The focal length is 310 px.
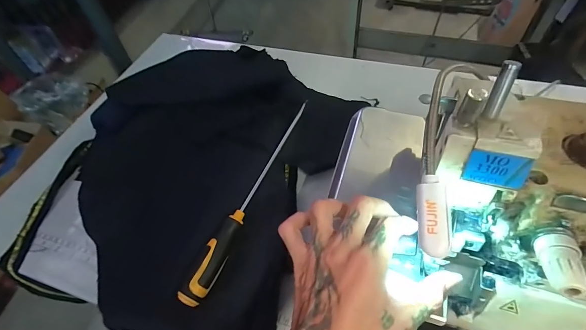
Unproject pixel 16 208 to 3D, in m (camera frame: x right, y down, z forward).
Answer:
(-0.467, 0.073, 0.516)

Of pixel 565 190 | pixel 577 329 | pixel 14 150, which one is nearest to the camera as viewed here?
pixel 565 190

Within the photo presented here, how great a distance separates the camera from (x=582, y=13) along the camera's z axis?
5.253 ft

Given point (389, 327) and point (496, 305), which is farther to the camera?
point (496, 305)

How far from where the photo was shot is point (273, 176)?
0.427m

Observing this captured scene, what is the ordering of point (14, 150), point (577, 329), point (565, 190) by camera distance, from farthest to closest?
point (14, 150) > point (577, 329) > point (565, 190)

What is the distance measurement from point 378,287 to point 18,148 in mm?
1620

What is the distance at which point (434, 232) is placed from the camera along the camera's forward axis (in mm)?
187

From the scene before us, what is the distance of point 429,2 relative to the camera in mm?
2286

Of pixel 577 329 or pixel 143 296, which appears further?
pixel 143 296

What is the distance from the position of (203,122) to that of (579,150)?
0.412 m

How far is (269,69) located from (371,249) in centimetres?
41.6

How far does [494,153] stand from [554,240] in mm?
72

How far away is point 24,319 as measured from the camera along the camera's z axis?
1.073 meters

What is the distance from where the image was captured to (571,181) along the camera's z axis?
20.0 centimetres

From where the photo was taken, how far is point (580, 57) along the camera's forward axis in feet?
5.478

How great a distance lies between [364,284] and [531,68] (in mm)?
1149

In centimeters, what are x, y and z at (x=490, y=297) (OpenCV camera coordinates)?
(16.9, 11.4, 26.4)

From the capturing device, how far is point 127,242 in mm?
387

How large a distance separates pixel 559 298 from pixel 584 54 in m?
2.071

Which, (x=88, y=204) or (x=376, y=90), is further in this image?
(x=376, y=90)

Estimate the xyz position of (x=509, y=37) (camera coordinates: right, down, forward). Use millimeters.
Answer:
(1253, -738, 1779)

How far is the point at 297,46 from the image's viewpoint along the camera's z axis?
1947mm
